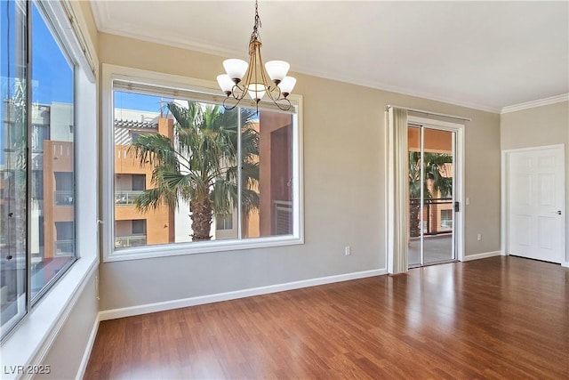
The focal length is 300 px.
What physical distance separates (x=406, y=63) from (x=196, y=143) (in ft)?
9.17

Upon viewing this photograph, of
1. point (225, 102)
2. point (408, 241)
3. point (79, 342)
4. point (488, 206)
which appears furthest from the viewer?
point (488, 206)

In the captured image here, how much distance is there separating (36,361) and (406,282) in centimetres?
403

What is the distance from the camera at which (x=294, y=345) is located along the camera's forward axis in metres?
2.48

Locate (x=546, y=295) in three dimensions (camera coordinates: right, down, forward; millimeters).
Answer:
(3179, 1274, 3613)

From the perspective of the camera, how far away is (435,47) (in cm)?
333

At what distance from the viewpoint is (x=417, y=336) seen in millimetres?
2611

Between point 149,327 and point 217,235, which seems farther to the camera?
point 217,235

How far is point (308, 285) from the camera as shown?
3.99 meters

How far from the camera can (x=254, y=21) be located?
9.36 ft

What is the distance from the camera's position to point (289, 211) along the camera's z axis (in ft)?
13.1

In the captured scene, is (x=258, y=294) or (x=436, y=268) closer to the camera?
(x=258, y=294)

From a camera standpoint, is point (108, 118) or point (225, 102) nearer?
point (108, 118)

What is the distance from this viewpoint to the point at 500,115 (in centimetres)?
590

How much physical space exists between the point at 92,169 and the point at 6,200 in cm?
151

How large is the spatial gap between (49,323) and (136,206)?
75.7 inches

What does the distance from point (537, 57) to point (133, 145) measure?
190 inches

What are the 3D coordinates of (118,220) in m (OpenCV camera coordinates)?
(-1.72, 0.31, 3.10)

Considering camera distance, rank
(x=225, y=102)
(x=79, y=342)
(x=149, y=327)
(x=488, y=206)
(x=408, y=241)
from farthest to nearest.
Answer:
(x=488, y=206), (x=408, y=241), (x=225, y=102), (x=149, y=327), (x=79, y=342)

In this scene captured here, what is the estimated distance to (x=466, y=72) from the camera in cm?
405

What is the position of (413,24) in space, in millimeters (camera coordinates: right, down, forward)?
(1246, -1593, 2867)

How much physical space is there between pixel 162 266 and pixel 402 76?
3953 millimetres

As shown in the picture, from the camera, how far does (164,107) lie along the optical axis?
3.33 meters
